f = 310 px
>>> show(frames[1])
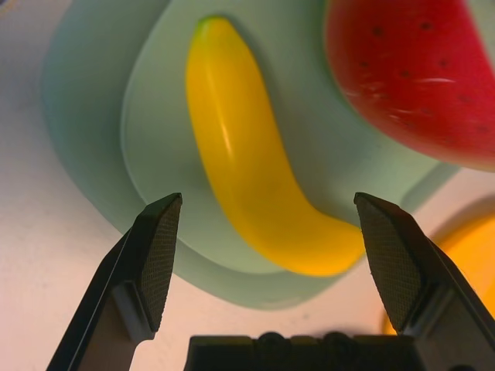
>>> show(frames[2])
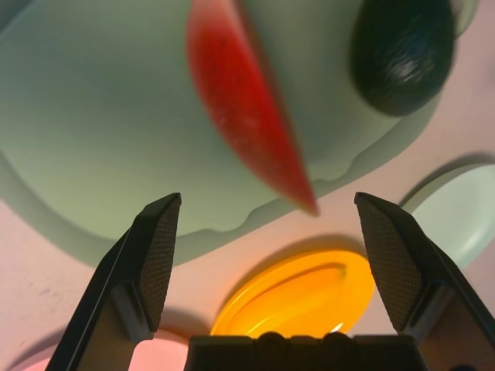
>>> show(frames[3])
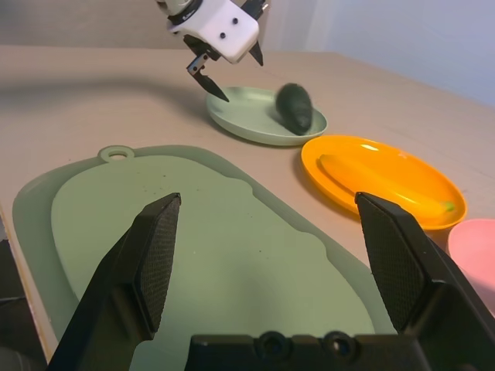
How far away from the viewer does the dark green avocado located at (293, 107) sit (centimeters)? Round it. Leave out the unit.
40
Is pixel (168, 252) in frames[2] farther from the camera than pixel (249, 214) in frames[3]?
no
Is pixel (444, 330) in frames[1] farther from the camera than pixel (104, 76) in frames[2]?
no
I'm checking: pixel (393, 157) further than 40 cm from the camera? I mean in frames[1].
no
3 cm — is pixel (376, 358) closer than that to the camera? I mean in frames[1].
no
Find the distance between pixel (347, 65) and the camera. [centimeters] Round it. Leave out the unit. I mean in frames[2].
19
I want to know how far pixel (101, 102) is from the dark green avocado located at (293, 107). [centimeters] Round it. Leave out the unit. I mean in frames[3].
26
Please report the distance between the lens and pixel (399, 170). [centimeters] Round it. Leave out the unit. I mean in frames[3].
38
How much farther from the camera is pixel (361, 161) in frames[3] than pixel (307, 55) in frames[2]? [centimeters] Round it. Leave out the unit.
20
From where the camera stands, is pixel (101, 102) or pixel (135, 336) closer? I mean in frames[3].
pixel (135, 336)
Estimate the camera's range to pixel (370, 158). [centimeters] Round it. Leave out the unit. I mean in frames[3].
39
